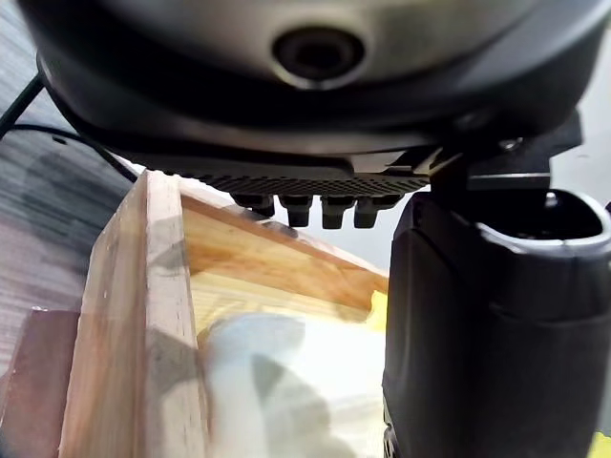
### Along the viewing direction, how far away is the spot at pixel x=195, y=162, in millimetres? Answer in JSON.
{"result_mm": 59}

### Can you measure the spot at pixel x=423, y=278 to the wooden cabbage bin located at x=143, y=304, in millimetres? Answer in JSON.
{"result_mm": 83}

### I want to know how far the wooden cabbage bin located at x=143, y=304 is from the camera. [millimetres] Answer in JSON.
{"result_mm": 89}

### Estimate depth: the spot at pixel x=444, y=385. [millimetres] Answer in JSON.
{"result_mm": 61}

### How much distance lies between the spot at pixel x=140, y=220 and the spot at pixel x=315, y=329, point to point, in millimetres? Answer in JSON.
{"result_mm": 112}

### In terms of distance from the camera, does the spot at pixel x=315, y=329 exceed the spot at pixel x=189, y=301? Answer in JSON.
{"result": true}

### Which one's nearer, the spot at pixel x=140, y=220 or the spot at pixel x=423, y=278? Answer in JSON.
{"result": "spot at pixel x=423, y=278"}

### please estimate depth for the spot at pixel x=137, y=348
[millimetres] Answer in JSON.
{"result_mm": 83}

